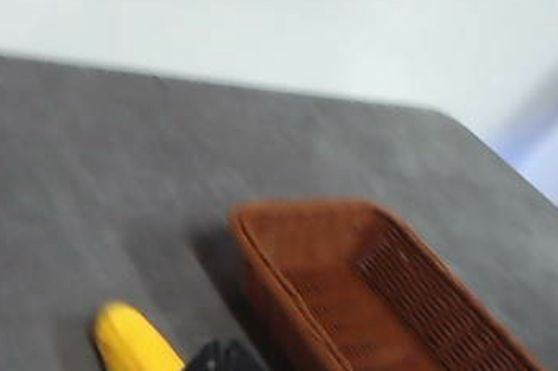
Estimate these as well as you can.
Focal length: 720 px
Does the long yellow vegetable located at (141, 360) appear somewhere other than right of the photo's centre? yes
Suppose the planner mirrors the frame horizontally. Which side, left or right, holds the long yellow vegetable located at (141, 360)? right
